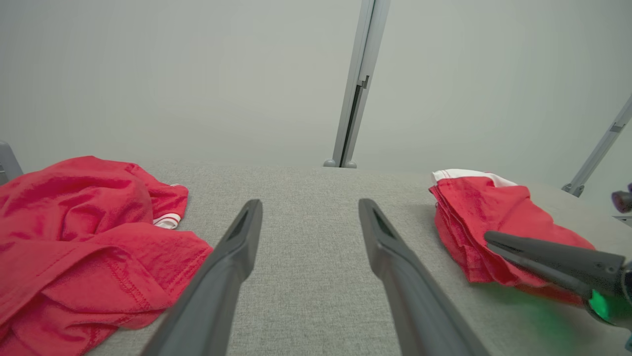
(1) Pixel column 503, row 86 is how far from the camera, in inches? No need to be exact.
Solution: Approx. 28 inches
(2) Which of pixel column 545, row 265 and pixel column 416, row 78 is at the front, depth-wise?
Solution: Pixel column 545, row 265
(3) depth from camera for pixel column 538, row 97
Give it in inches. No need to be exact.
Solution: Approx. 30 inches
